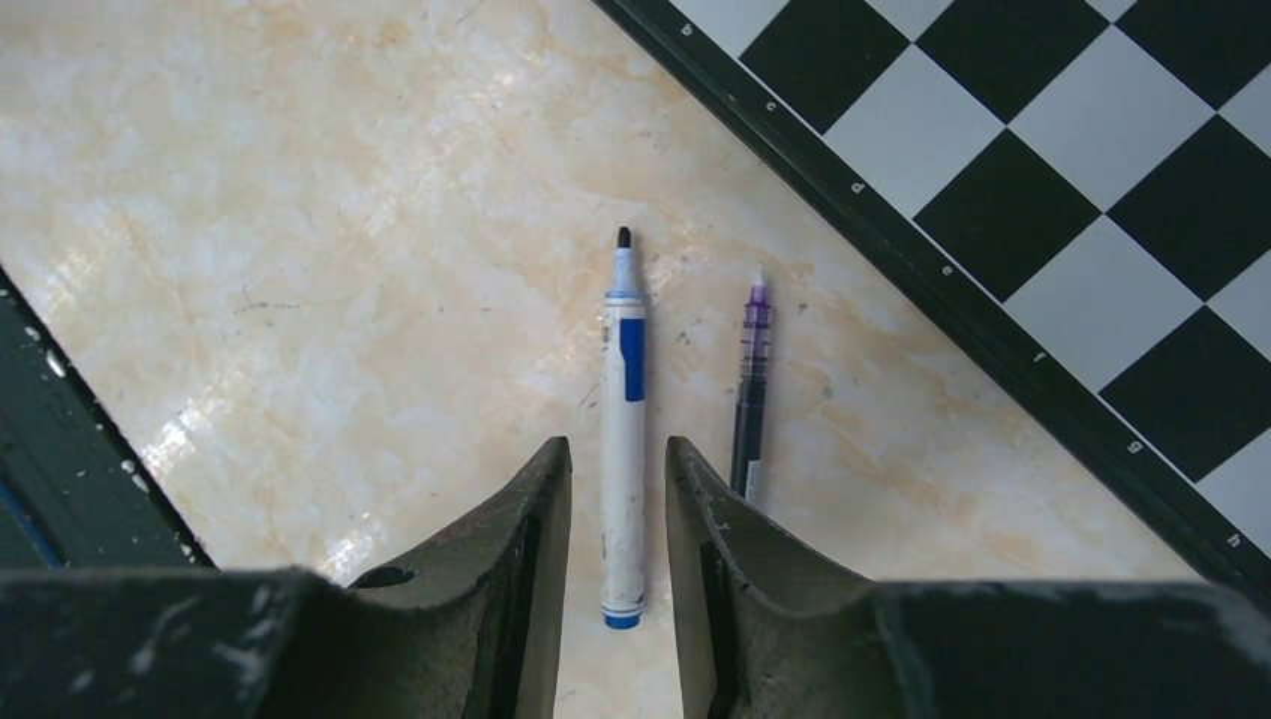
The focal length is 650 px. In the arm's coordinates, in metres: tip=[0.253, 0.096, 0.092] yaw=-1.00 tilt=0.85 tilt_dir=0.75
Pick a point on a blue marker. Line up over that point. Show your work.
Blue marker: at (625, 435)
Going straight down, the gripper lands at: (670, 412)
Gap right in the image ~ -0.014 m
Gap up in the image ~ -0.007 m
Image right, in the arm's axes = (cos(yaw), sin(yaw)) = (cos(-1.00), sin(-1.00)) = (0.540, -0.841)
Image up, in the arm's axes = (-sin(yaw), cos(yaw)) = (0.841, 0.540)
Move = gap right * image right + gap up * image up = -0.014 * (0.540, -0.841) + (-0.007) * (0.841, 0.540) = (-0.013, 0.008) m
New position = tip + move = (0.253, 0.096) + (-0.013, 0.008) = (0.240, 0.104) m
Distance to move = sqrt((-0.013)**2 + 0.008**2) = 0.015 m
Already lined up (within 0.02 m)? 0.015 < 0.02, so yes
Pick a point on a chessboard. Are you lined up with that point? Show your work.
Chessboard: at (1049, 196)
Going straight down, the gripper lands at: (670, 412)
Gap right in the image ~ 0.111 m
Gap up in the image ~ 0.065 m
Image right, in the arm's axes = (cos(yaw), sin(yaw)) = (cos(-1.00), sin(-1.00)) = (0.540, -0.841)
Image up, in the arm's axes = (-sin(yaw), cos(yaw)) = (0.841, 0.540)
Move = gap right * image right + gap up * image up = 0.111 * (0.540, -0.841) + 0.065 * (0.841, 0.540) = (0.115, -0.058) m
New position = tip + move = (0.253, 0.096) + (0.115, -0.058) = (0.368, 0.038) m
Distance to move = sqrt(0.115**2 + (-0.058)**2) = 0.129 m
Lined up (within 0.02 m)? 0.129 >= 0.02, so no
